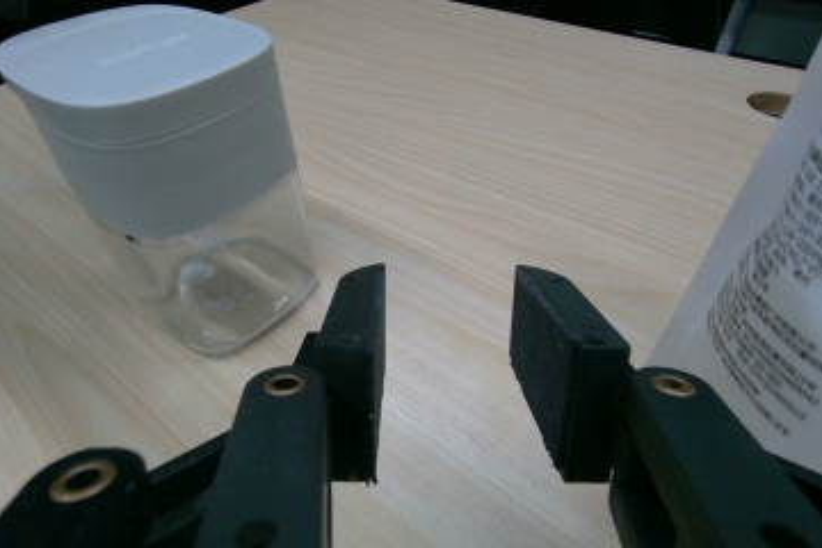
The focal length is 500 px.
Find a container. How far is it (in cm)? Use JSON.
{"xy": [144, 83], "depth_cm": 14.4}
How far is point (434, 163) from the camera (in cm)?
31.9
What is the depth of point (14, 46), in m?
0.17
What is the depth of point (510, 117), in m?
0.36
